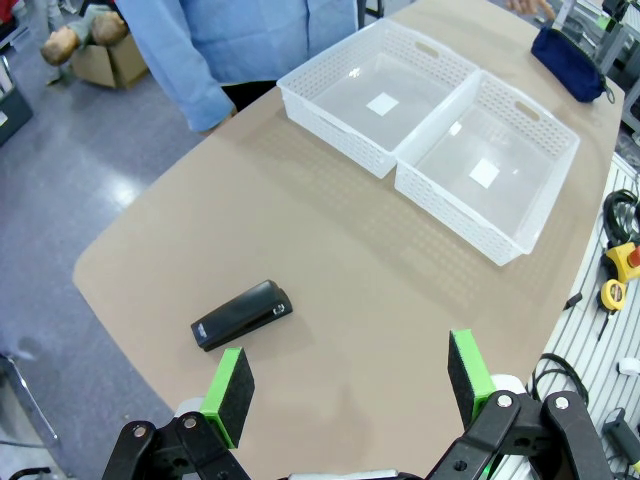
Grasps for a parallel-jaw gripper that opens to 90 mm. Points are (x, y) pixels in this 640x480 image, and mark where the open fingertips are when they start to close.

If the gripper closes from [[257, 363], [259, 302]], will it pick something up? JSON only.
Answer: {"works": false, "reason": "finger_hits_object"}

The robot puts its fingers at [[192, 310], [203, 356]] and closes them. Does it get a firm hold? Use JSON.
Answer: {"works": false, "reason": "off_balance"}

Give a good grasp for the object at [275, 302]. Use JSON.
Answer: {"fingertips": [[235, 294], [248, 340]]}

